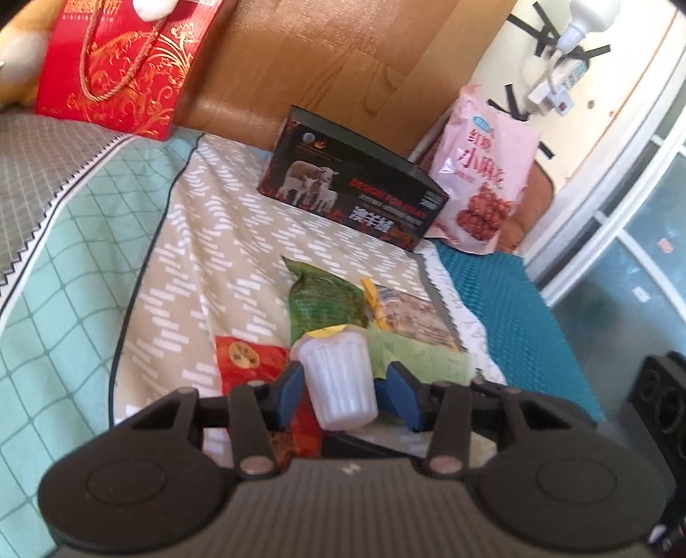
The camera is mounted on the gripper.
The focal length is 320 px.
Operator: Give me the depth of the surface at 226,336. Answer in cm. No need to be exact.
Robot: 17 centimetres
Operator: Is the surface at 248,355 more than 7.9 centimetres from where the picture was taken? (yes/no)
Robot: Yes
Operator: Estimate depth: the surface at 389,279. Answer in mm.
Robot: 307 millimetres
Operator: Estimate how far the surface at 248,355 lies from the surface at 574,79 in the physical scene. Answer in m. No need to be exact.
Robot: 0.68 metres
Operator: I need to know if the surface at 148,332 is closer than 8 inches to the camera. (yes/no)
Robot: Yes
